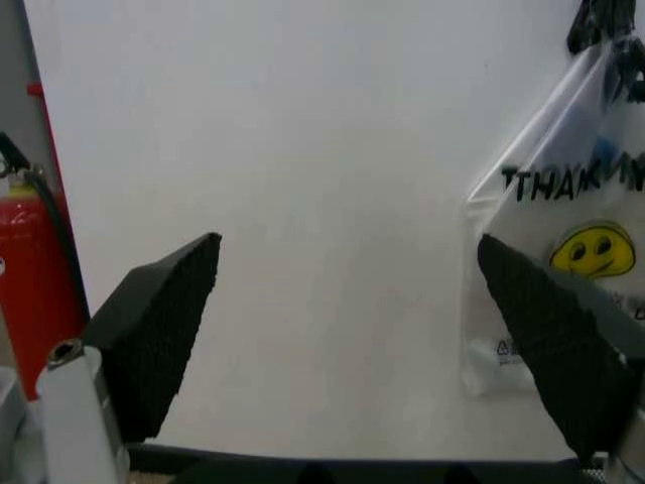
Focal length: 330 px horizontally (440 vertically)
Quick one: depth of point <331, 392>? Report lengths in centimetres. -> about 56.1 centimetres
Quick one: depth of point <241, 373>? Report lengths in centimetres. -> about 57.5 centimetres
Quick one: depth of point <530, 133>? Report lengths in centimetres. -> about 42.3 centimetres
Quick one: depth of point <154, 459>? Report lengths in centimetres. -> about 63.6 centimetres
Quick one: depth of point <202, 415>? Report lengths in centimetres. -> about 60.7 centimetres
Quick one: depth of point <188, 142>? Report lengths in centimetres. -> about 49.5 centimetres
